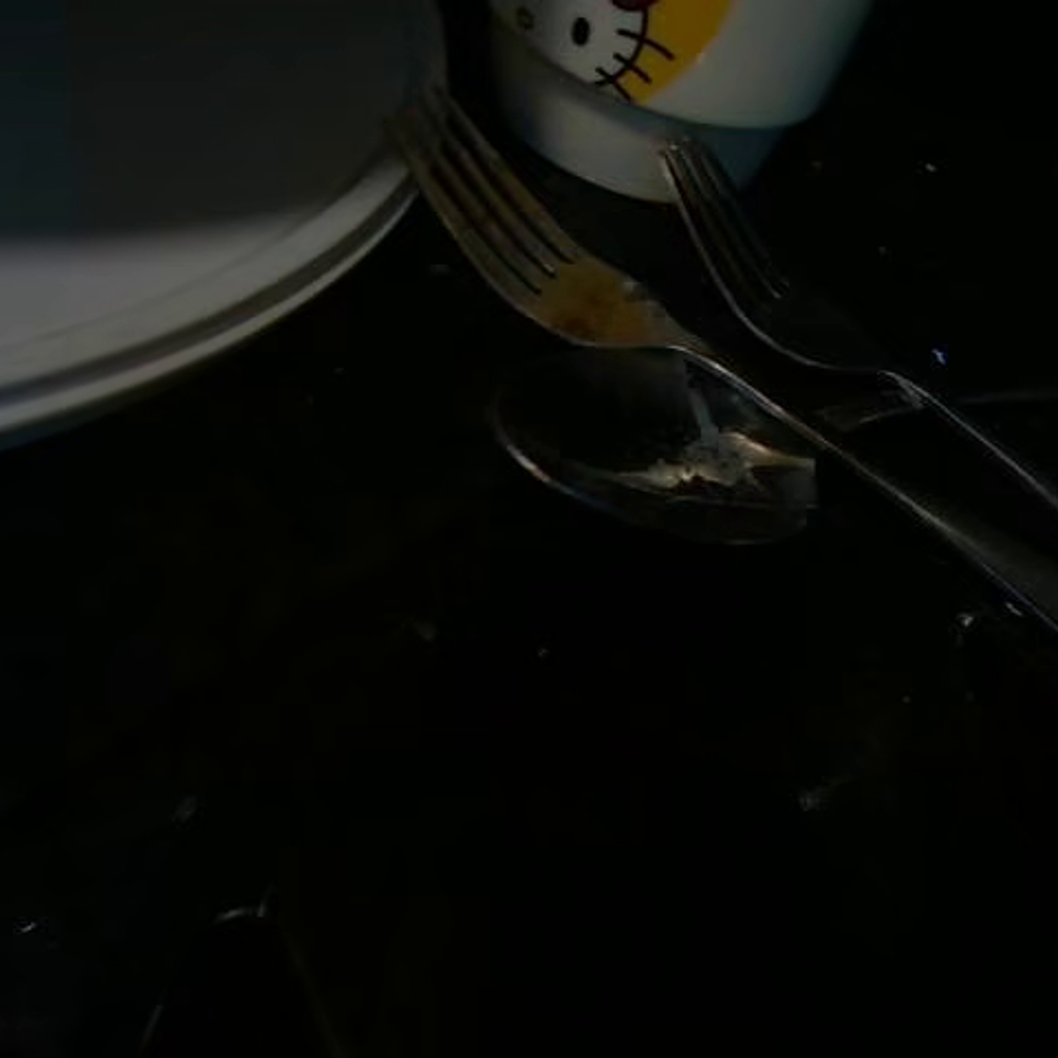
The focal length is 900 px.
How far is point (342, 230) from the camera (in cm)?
14.5
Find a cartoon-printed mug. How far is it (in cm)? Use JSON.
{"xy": [602, 78], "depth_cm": 17.7}
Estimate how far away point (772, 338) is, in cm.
13.8
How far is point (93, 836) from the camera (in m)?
0.095
